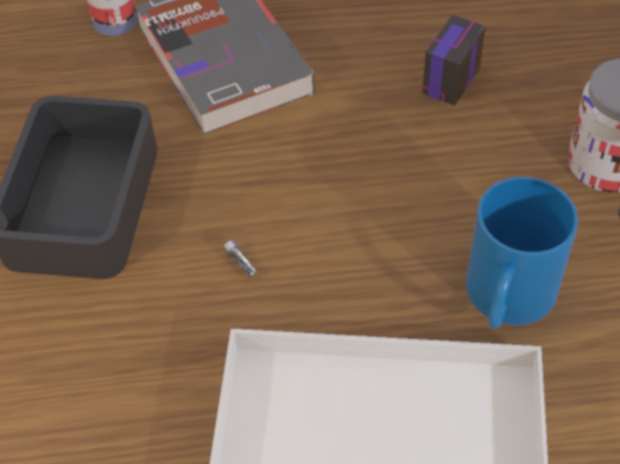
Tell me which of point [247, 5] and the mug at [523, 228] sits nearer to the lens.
mug at [523, 228]
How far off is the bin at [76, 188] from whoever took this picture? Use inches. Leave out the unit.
42.3
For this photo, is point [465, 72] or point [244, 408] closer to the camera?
point [244, 408]
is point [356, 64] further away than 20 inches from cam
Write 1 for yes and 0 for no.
1
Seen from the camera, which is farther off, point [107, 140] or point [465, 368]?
point [107, 140]
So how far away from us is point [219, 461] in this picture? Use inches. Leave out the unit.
34.7
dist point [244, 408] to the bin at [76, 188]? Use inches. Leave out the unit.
12.3
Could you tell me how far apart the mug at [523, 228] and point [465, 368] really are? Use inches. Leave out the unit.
5.9
